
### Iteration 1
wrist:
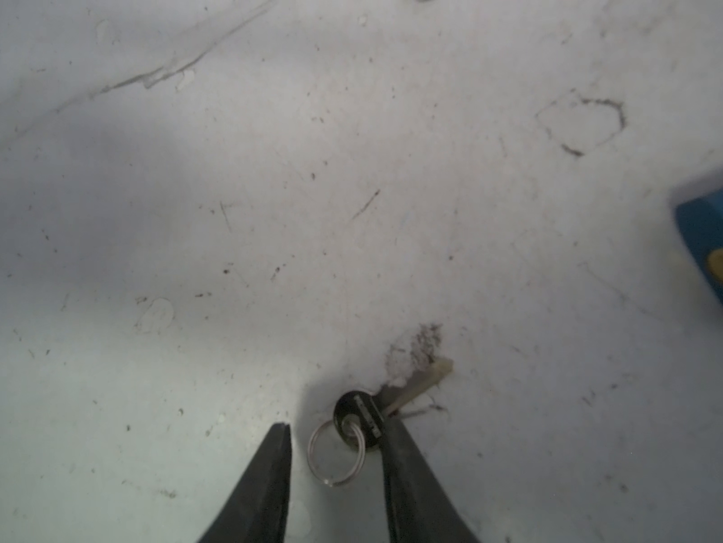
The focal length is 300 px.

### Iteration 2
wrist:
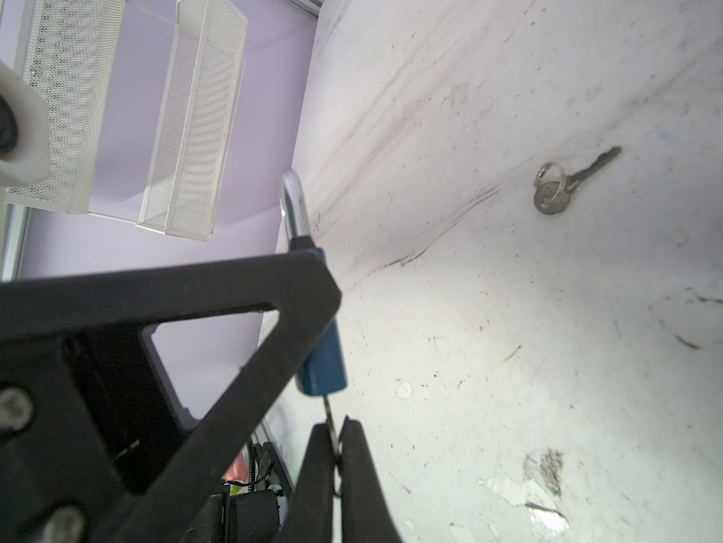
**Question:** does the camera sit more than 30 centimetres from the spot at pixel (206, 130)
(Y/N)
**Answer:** Y.

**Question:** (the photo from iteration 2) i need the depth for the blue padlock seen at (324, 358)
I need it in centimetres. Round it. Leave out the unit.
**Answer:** 8

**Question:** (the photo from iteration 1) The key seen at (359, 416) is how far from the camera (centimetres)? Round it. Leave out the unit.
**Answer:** 10

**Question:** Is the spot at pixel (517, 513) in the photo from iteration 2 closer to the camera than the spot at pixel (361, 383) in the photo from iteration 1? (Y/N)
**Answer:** N.

